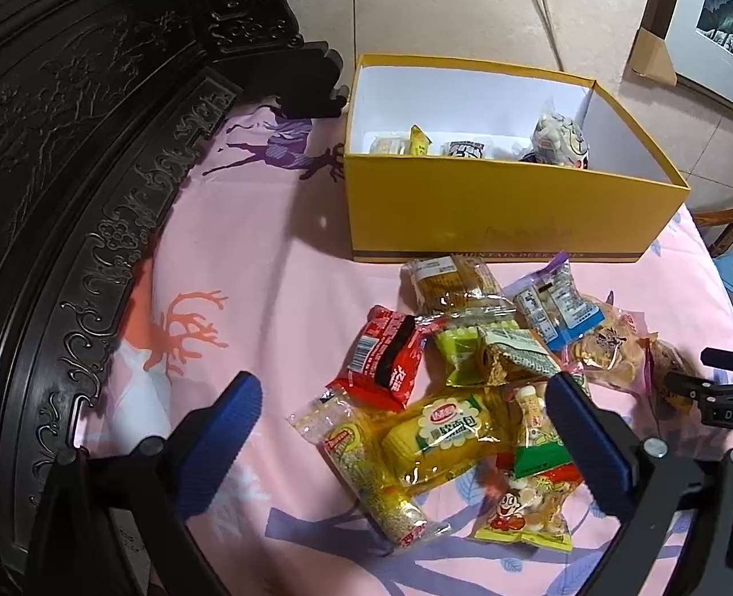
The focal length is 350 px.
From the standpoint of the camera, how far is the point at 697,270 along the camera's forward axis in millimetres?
302

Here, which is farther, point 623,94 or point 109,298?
point 623,94

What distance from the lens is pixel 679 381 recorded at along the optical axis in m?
0.192

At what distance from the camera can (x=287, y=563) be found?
0.189 meters

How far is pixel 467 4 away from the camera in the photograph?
36.5cm

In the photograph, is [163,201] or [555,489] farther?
[163,201]

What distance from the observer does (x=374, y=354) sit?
255mm

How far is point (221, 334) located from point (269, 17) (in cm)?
40.2

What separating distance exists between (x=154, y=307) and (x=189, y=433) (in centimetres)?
27.2

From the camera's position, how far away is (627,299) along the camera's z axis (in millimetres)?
293

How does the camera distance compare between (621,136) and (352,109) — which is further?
(621,136)

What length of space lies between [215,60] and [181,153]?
7.47 inches

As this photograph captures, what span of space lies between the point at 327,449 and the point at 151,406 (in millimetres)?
165

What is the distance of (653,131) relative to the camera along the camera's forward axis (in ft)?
1.560

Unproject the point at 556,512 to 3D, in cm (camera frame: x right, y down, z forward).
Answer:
(12.3, 14.9, 17.9)

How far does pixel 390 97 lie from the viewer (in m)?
0.396

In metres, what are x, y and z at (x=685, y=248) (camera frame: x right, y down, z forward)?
(0.425, -0.059, 0.321)

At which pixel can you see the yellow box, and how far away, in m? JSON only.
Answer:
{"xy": [494, 219], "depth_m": 0.271}
